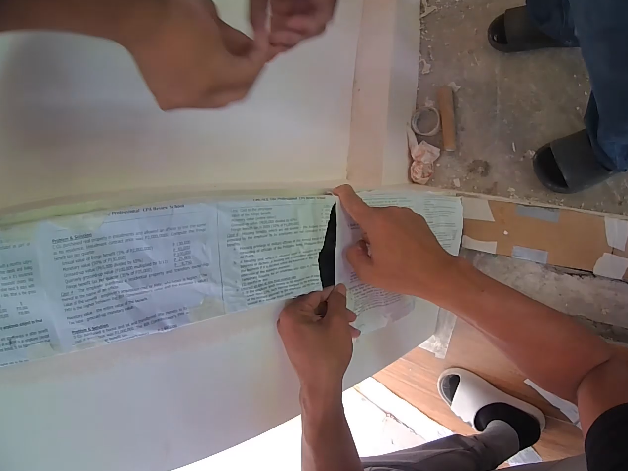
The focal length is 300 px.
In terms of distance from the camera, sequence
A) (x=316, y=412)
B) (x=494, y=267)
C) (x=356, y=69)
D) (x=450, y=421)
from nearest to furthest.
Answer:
(x=316, y=412)
(x=494, y=267)
(x=450, y=421)
(x=356, y=69)

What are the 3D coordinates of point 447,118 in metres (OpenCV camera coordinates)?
(0.328, -0.306, 0.678)

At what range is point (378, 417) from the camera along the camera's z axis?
2.541ft

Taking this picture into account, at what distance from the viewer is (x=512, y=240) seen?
1.501 feet

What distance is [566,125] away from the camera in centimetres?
46.1

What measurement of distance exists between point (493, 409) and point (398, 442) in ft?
1.306

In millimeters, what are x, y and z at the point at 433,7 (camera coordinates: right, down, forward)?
(304, -686, 660)

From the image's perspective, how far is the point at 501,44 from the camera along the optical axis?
51.5 cm

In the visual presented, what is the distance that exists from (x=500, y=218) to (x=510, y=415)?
40.4 cm

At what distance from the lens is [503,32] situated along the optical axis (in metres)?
0.487

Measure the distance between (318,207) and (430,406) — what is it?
620mm

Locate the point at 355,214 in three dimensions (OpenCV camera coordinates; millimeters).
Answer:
(43, -22, 315)

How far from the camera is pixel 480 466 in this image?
0.331 meters

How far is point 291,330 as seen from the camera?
300mm

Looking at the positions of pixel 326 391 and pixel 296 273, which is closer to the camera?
pixel 326 391

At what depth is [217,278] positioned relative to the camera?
0.258 m

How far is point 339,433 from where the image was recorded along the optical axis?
0.265 metres

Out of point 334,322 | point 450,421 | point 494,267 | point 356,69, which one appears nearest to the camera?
point 334,322

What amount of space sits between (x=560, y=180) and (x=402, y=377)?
61.0 centimetres

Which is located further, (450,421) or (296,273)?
(450,421)

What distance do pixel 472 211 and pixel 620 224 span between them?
0.287 m

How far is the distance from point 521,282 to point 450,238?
0.602 feet

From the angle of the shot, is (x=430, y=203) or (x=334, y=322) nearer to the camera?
(x=334, y=322)
